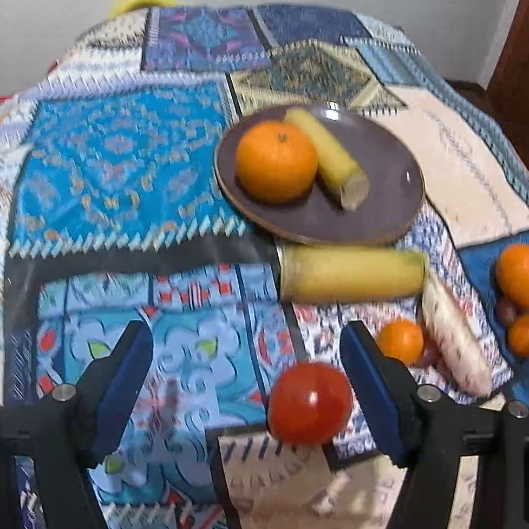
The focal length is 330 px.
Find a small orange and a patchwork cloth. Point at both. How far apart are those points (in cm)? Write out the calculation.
Small orange: at (274, 158), depth ≈ 24.2 cm
Patchwork cloth: at (88, 217), depth ≈ 25.3 cm
Offset across the image ≈ 15.8 cm
Depth offset = 25.3 - 24.2 = 1.1 cm
Total distance = √(offset across the image² + depth offset²) = √(15.8² + 1.1²) = 15.8 cm
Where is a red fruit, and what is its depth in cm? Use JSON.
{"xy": [311, 398], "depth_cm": 14.9}
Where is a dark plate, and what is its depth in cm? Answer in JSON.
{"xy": [386, 215], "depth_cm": 26.5}
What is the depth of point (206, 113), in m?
0.348
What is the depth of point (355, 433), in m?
0.165
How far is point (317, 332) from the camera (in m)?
0.211
